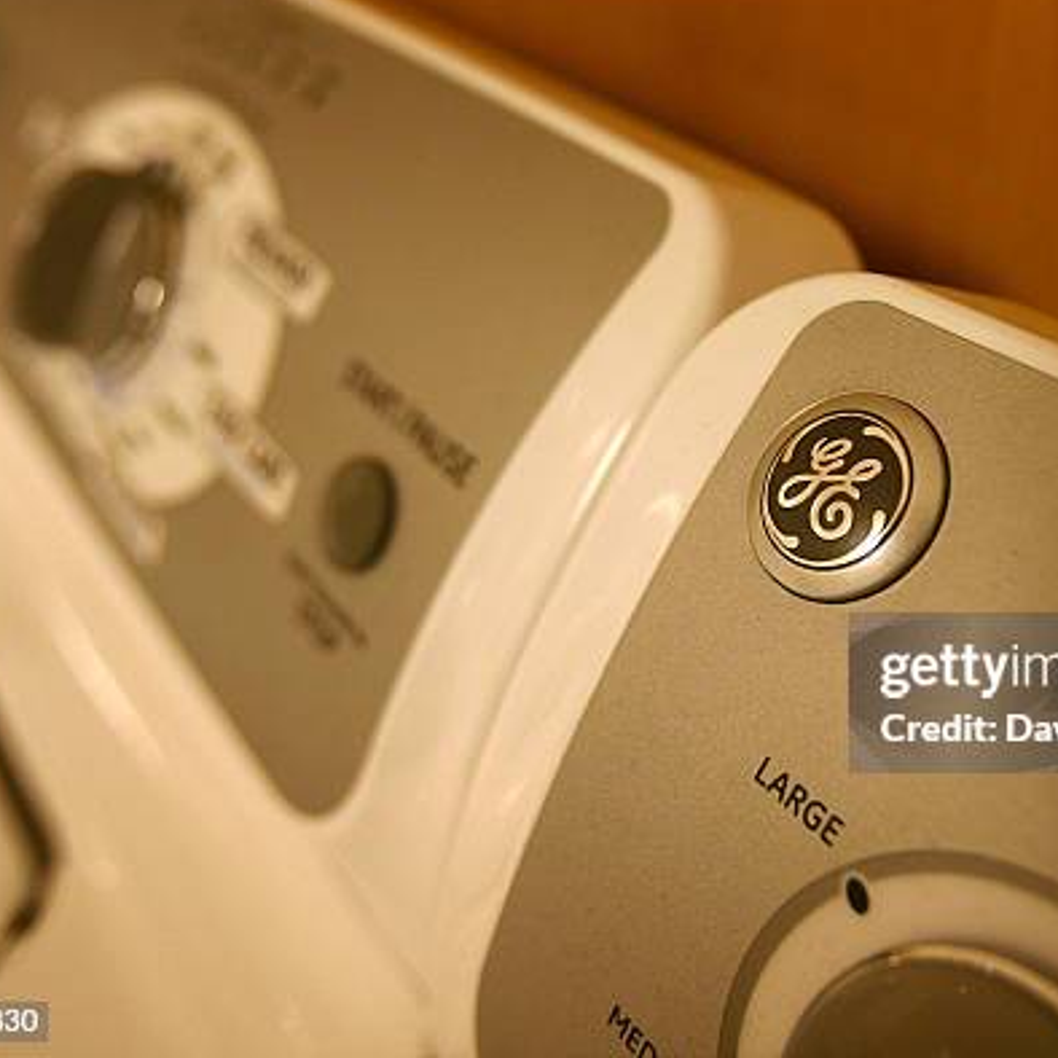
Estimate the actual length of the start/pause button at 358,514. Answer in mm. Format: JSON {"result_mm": 20}
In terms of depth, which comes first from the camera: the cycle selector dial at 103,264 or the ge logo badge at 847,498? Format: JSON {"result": "ge logo badge"}
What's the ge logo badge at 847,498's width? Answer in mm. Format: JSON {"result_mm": 32}
